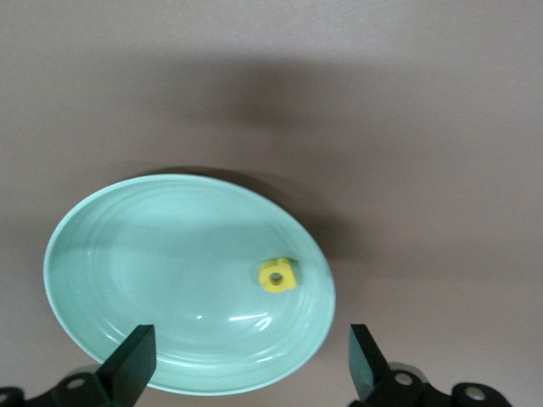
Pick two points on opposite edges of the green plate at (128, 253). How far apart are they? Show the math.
Real size ≈ 19.3 cm
Opposite edges: (60, 222), (320, 345)
Apparent size = sqrt((320 - 60)^2 + (345 - 222)^2) = 288 px
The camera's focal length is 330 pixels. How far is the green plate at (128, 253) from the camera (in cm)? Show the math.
Distance from the camera = focal length * real size / apparent size = 330 * 19.3 / 288 = 22.1 cm
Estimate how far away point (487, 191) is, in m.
0.213
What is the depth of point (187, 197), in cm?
21.1
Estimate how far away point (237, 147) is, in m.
0.201
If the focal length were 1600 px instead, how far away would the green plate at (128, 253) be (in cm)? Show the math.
Distance from the camera = focal length * real size / apparent size = 1600 * 19.3 / 288 = 107.2 cm
